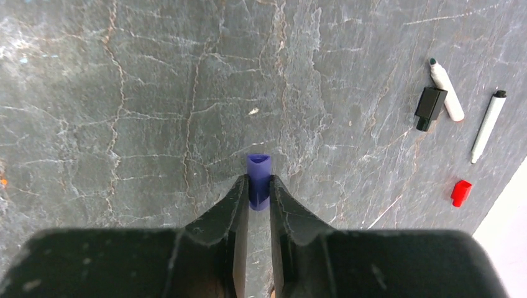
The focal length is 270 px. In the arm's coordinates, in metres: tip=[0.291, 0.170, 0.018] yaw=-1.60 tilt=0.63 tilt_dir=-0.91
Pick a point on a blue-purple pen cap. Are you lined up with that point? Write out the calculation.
Blue-purple pen cap: at (258, 161)
Spot straight below the gripper: (259, 180)
Error right in the picture ≈ 0.000 m
Error up in the picture ≈ 0.013 m
Picture right, in the arm's axes = (cos(yaw), sin(yaw)) = (cos(-1.60), sin(-1.60)) = (-0.029, -1.000)
Picture up, in the arm's axes = (-sin(yaw), cos(yaw)) = (1.000, -0.029)
Move = error right × picture right + error up × picture up = 0.000 × (-0.029, -1.000) + 0.013 × (1.000, -0.029) = (0.013, 0.000) m
Goal = tip + move = (0.291, 0.170) + (0.013, 0.000) = (0.304, 0.170) m
Distance to move = √(0.013² + 0.000²) = 0.013 m
Lined up (within 0.02 m)? 0.013 < 0.02, so yes
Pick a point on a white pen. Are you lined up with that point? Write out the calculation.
White pen: at (498, 99)
Spot straight below the gripper: (259, 180)
Error right in the picture ≈ 0.259 m
Error up in the picture ≈ 0.007 m
Picture right, in the arm's axes = (cos(yaw), sin(yaw)) = (cos(-1.60), sin(-1.60)) = (-0.029, -1.000)
Picture up, in the arm's axes = (-sin(yaw), cos(yaw)) = (1.000, -0.029)
Move = error right × picture right + error up × picture up = 0.259 × (-0.029, -1.000) + 0.007 × (1.000, -0.029) = (-0.001, -0.259) m
Goal = tip + move = (0.291, 0.170) + (-0.001, -0.259) = (0.290, -0.089) m
Distance to move = √((-0.001)² + (-0.259)²) = 0.259 m
Lined up (within 0.02 m)? 0.259 ≥ 0.02, so no
